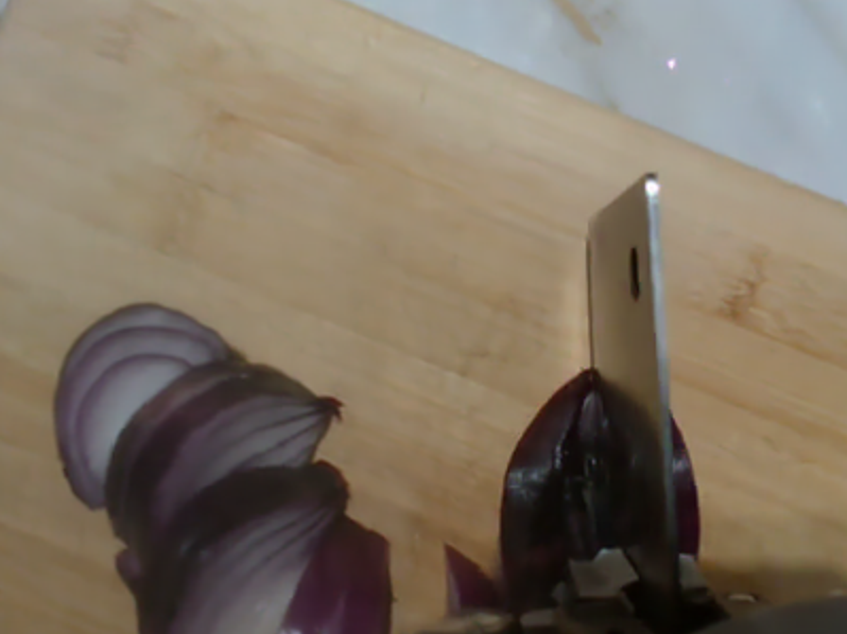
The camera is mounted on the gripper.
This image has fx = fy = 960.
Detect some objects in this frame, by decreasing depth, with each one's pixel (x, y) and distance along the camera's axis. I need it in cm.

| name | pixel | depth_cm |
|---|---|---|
| red onion slice | [470, 586] | 24.7 |
| red onion slice | [128, 567] | 23.5 |
| red onion slice | [130, 353] | 23.2 |
| red onion slice | [217, 420] | 21.7 |
| red onion half | [561, 503] | 21.1 |

